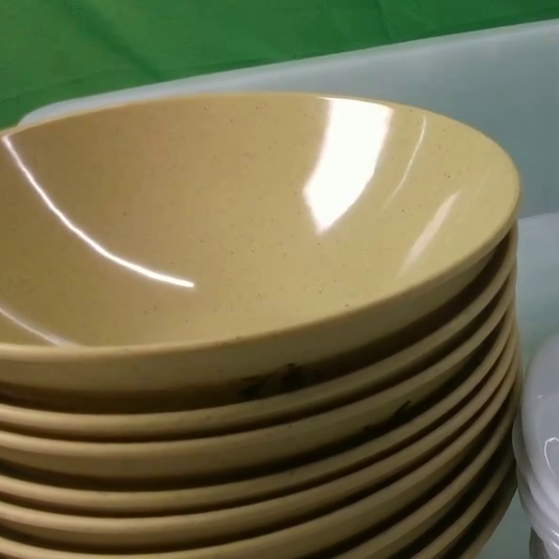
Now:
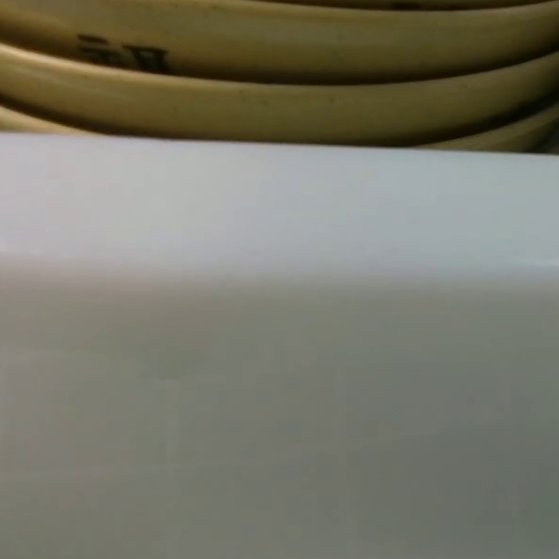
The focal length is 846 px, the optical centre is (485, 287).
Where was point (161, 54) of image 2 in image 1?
out of view
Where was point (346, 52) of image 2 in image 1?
[315, 543]
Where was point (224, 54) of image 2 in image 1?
out of view
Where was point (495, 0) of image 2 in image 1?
[417, 462]
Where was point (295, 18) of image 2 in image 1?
[273, 541]
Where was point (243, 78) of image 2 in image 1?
out of view
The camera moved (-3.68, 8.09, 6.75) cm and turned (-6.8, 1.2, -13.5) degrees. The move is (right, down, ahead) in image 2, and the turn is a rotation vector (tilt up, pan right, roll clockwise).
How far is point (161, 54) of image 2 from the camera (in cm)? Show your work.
Same point in image 1: out of view, so can't triangulate
Depth by eye ≈ 17.9 cm
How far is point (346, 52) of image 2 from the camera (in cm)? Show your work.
Same point in image 1: (315, 543)
Lens distortion: small
With the camera's turn undone = (315, 543) rotated by (6.8, -1.2, 13.5) degrees = (259, 391)
Parallax in y = 391 - 52 = 339 px
Pixels from centre = 391 - 287 = 104 px
Depth = (focal length × move down - pixels from centre × move ahead) / parallax = (846 × 8.09 - 104 × 6.75) / 339 = (6844.14 - 702) / 339 = 6142.14 / 339 = 18.1 cm
